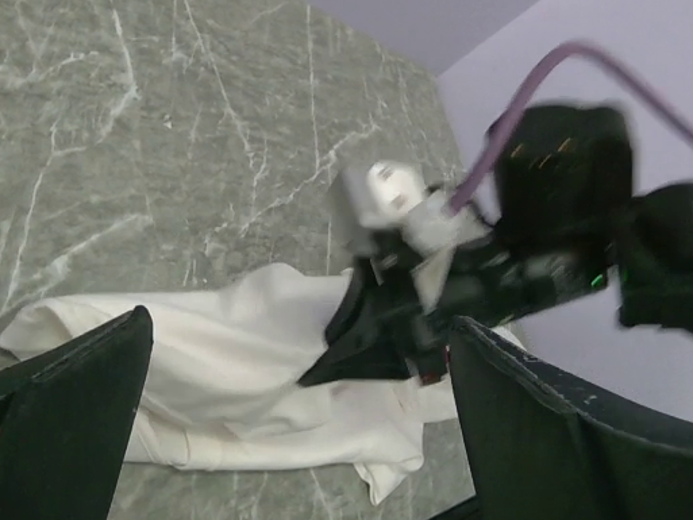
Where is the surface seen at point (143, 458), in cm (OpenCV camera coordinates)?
(-13.9, 13.7, 35.4)

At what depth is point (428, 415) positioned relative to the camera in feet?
1.984

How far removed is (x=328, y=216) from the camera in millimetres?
618

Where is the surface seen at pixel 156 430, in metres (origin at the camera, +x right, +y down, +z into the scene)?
(-0.137, 0.123, 0.372)

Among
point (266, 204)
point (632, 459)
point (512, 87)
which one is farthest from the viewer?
point (512, 87)

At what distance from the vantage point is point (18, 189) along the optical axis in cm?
36.8

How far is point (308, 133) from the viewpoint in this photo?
65.6cm

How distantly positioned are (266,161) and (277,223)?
7.6cm

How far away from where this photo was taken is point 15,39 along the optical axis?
16.23 inches

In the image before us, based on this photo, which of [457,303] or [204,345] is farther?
[204,345]

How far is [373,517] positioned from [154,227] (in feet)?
1.085

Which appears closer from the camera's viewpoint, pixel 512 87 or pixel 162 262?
pixel 162 262

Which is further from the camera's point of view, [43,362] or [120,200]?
[120,200]

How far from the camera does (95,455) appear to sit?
111 mm

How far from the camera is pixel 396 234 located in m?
0.248

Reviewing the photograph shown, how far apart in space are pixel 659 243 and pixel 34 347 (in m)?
0.375

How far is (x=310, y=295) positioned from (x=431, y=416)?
0.959ft

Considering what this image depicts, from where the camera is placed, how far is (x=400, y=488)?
1.743 feet

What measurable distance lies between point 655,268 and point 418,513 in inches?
14.53

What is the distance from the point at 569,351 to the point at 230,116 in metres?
0.637

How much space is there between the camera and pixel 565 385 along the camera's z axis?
0.096 m

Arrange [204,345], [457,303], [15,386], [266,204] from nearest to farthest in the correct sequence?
[15,386]
[457,303]
[204,345]
[266,204]

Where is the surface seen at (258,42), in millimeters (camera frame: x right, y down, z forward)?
(-110, -271, 653)
